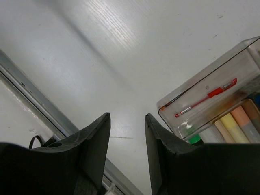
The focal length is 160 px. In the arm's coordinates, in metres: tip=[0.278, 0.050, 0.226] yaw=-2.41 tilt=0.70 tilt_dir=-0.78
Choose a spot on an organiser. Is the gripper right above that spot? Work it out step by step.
Organiser: at (239, 65)
Going straight down, the gripper lands at: (136, 88)
Gap right in the picture ≈ 0.217 m
Gap up in the picture ≈ 0.052 m
Picture right, in the arm's axes = (cos(yaw), sin(yaw)) = (cos(-2.41), sin(-2.41)) = (-0.744, -0.668)
Picture up, in the arm's axes = (-sin(yaw), cos(yaw)) = (0.668, -0.744)
Move = gap right × picture right + gap up × picture up = 0.217 × (-0.744, -0.668) + 0.052 × (0.668, -0.744) = (-0.127, -0.184) m
Target = tip + move = (0.278, 0.050) + (-0.127, -0.184) = (0.151, -0.134) m
Length of the move = √((-0.127)² + (-0.184)²) = 0.224 m
Lined up (within 0.02 m)? 0.224 ≥ 0.02, so no
